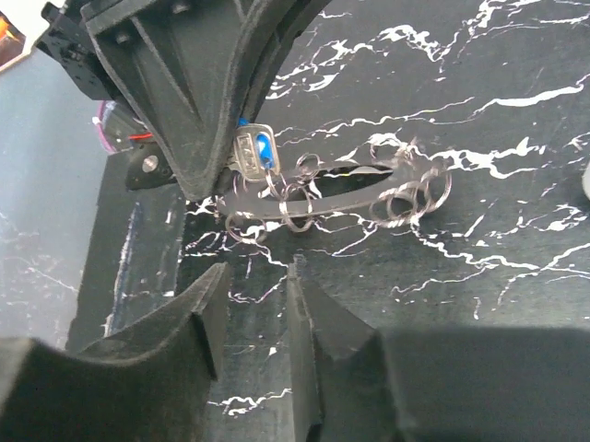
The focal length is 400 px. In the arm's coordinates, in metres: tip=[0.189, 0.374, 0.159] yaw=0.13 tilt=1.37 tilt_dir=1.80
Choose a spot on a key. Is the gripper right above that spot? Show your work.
Key: at (257, 152)
Spot straight below the gripper: (355, 339)
Error right in the picture ≈ 0.003 m
Error up in the picture ≈ 0.051 m
Picture right, in the arm's axes = (cos(yaw), sin(yaw)) = (cos(0.13), sin(0.13)) = (0.992, 0.130)
Picture up, in the arm's axes = (-sin(yaw), cos(yaw)) = (-0.130, 0.992)
Move = error right × picture right + error up × picture up = 0.003 × (0.992, 0.130) + 0.051 × (-0.130, 0.992) = (-0.004, 0.051) m
New position = tip + move = (0.189, 0.374) + (-0.004, 0.051) = (0.185, 0.425) m
Distance to move = √((-0.004)² + 0.051²) = 0.051 m
Lined up (within 0.02 m)? 0.051 ≥ 0.02, so no
